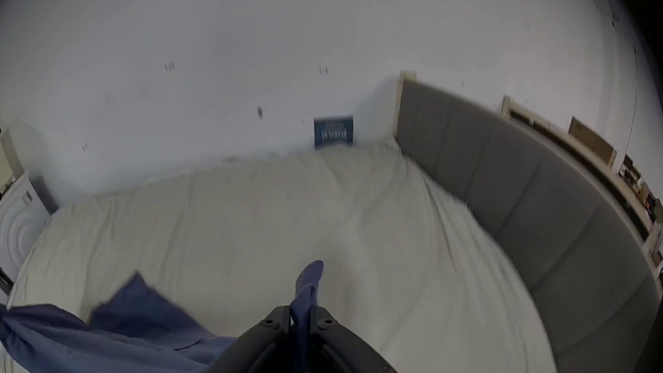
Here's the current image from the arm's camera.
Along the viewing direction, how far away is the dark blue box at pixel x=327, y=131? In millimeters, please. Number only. 898
